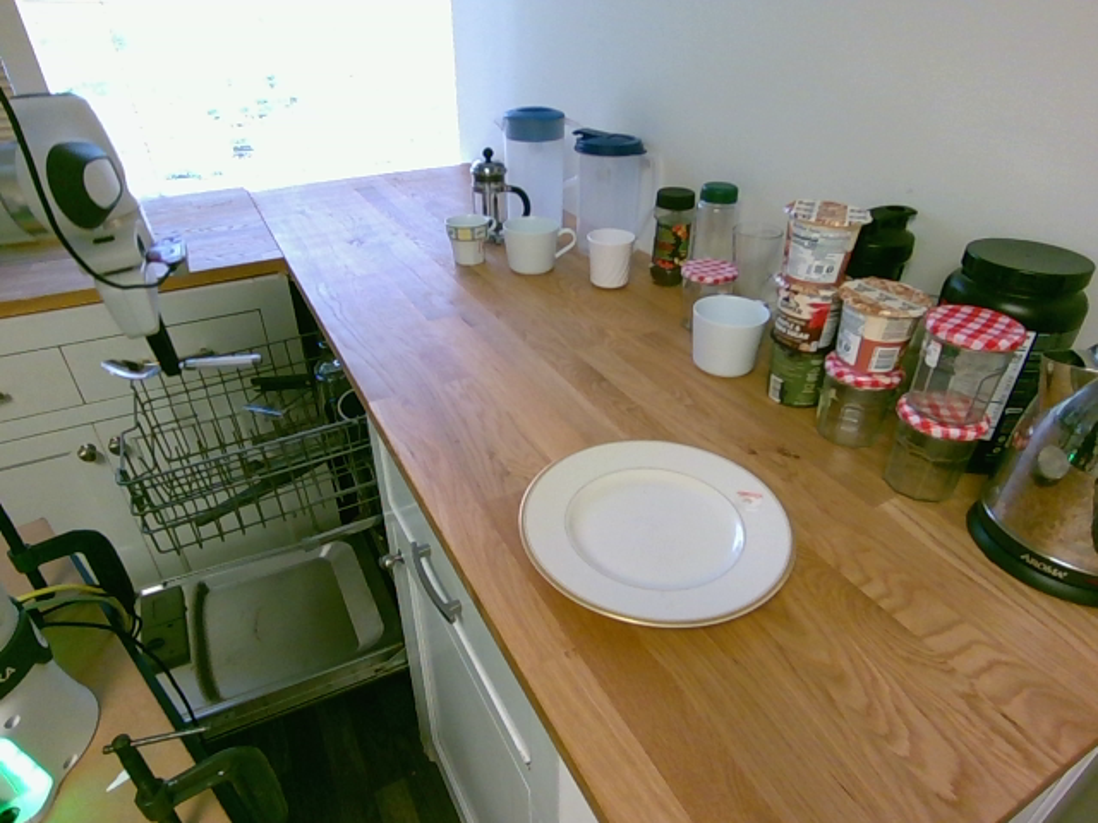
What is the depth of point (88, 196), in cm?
67.1
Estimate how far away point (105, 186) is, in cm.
70.2
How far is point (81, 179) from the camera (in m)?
0.665
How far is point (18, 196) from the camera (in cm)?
64.2
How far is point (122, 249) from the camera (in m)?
0.763
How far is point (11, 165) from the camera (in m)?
0.647
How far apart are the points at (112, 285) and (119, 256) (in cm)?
3.4
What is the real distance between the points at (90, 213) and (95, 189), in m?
0.029
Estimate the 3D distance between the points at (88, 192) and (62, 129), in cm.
8.6
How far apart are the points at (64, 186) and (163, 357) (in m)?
0.280
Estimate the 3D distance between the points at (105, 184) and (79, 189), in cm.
4.3
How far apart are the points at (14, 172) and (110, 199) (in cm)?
8.2
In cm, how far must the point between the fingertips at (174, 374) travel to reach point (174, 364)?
2.4
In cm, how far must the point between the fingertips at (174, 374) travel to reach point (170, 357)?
3.6
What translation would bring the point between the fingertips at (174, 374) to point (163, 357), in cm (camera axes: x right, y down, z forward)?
0.4, -2.1, -3.1
